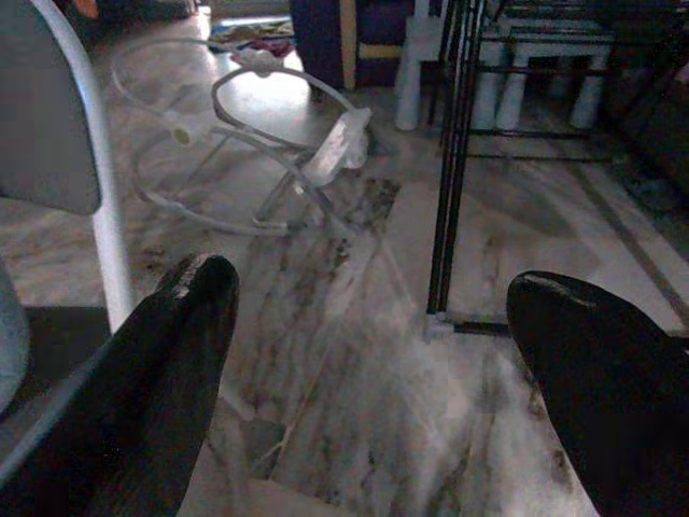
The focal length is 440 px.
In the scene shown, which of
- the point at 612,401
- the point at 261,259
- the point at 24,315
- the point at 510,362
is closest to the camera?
the point at 612,401

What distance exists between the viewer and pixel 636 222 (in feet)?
3.60

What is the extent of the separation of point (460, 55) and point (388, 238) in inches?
19.57

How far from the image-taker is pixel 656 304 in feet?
3.02

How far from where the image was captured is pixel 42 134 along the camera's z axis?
289 millimetres

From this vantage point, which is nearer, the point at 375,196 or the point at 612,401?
the point at 612,401

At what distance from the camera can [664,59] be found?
106.8 centimetres

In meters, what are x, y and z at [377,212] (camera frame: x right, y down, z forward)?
(0.072, -0.113, 1.136)

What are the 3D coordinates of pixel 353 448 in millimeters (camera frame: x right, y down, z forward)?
(7, 320, 730)

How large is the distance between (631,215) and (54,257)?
1.42 m

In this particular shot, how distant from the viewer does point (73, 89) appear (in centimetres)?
28.1

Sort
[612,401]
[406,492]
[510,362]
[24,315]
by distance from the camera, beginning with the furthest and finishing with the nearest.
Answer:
[510,362]
[406,492]
[24,315]
[612,401]

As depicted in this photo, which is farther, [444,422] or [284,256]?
[284,256]

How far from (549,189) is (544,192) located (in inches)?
0.97

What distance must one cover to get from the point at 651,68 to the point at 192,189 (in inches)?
48.45

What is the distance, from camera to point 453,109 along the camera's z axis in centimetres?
67.5

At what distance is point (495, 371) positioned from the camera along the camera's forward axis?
0.82m

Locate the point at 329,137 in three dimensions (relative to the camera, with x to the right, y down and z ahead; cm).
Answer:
(-4.8, -29.8, 109.6)

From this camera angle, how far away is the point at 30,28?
0.884ft

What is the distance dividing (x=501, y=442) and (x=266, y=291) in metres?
0.54

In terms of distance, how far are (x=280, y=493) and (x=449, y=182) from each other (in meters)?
0.57

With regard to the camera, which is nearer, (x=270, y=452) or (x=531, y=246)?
(x=270, y=452)

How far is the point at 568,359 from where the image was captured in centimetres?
7.9
